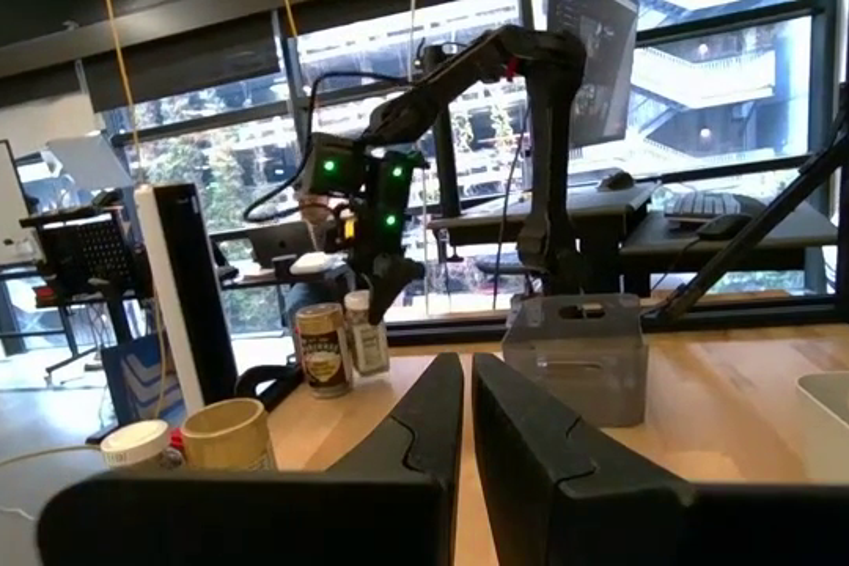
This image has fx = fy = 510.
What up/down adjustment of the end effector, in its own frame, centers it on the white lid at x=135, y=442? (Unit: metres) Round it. 0.17 metres down.
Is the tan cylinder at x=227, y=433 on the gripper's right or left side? Left.
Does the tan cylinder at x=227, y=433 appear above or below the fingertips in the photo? Below.
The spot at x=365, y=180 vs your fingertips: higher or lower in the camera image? Higher.
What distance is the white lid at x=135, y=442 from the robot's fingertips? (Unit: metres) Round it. 0.33 metres.
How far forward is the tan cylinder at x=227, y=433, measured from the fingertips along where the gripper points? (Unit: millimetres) 191 millimetres.
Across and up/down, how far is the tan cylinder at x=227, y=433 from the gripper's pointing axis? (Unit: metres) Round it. 0.13 metres to the left and 0.15 metres down.
